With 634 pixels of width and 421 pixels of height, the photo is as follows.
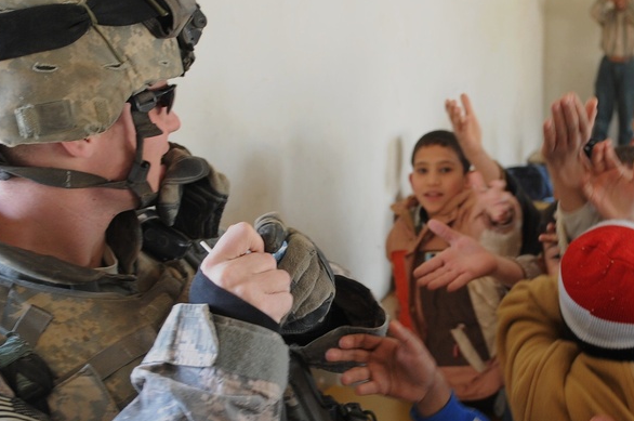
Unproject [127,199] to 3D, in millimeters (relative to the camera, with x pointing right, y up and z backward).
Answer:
(-270, 14, -1050)

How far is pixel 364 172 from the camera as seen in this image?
269 cm

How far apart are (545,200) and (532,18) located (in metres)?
2.82

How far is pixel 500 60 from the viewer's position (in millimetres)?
4645

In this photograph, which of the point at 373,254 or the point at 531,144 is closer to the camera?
the point at 373,254

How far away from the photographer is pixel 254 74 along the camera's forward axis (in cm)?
199

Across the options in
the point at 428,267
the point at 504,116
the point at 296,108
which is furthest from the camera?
the point at 504,116

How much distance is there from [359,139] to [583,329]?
4.90 feet

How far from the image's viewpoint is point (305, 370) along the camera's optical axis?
3.92 feet

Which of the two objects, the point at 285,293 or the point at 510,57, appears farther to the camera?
the point at 510,57

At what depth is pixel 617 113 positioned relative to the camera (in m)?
5.95

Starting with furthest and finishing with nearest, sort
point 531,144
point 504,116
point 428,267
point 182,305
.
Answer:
point 531,144, point 504,116, point 428,267, point 182,305

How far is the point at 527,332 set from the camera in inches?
56.3

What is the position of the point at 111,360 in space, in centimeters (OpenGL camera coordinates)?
(-27, -20, -96)

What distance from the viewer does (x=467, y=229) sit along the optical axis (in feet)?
7.87

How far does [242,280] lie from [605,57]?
5.83 m

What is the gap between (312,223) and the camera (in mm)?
2362

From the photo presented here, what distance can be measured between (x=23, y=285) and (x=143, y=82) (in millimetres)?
311

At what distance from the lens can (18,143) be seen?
0.93 m

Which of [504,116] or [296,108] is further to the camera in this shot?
[504,116]

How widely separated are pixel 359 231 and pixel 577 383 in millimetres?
1505

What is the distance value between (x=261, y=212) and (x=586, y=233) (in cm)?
103

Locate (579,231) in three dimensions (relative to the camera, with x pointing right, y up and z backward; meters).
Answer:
(0.64, -0.05, -1.65)
